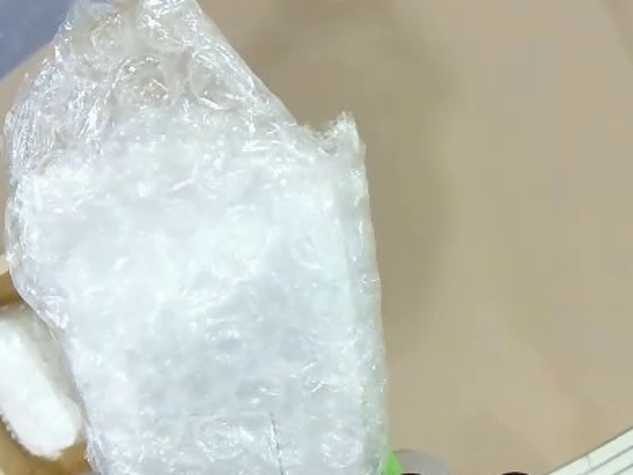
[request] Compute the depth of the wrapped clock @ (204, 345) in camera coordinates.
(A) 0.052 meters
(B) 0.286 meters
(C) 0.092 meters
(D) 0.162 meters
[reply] (C) 0.092 meters
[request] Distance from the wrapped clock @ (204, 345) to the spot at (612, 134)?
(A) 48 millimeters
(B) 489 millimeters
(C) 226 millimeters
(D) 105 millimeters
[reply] (B) 489 millimeters
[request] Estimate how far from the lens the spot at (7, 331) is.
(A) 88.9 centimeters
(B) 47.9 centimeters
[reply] (B) 47.9 centimeters
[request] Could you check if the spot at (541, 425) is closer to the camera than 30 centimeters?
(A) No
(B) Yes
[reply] (A) No
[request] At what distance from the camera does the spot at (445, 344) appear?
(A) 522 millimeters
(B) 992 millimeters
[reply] (A) 522 millimeters
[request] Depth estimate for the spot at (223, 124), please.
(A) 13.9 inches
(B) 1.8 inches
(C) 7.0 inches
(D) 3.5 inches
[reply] (D) 3.5 inches
